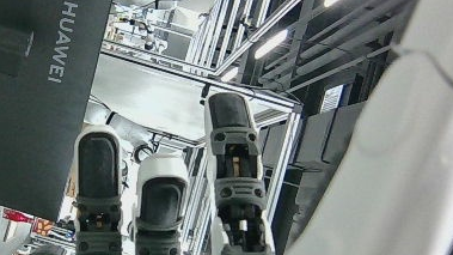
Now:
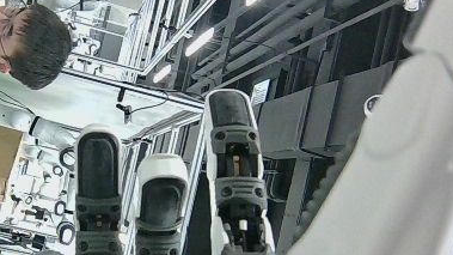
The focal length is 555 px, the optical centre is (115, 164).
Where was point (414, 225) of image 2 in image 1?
moved
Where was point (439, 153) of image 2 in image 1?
moved
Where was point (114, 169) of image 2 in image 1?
moved
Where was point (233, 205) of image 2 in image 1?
on the gripper
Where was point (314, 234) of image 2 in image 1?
on the gripper
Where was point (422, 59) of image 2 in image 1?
on the gripper
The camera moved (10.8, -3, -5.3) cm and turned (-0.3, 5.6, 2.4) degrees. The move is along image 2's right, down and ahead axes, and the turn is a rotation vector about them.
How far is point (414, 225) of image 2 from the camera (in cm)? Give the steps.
Same point in image 1: it moved, so can't triangulate
Estimated depth ≈ 8.8 cm
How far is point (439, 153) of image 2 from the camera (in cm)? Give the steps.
Same point in image 1: it moved, so can't triangulate
Estimated depth ≈ 8.7 cm
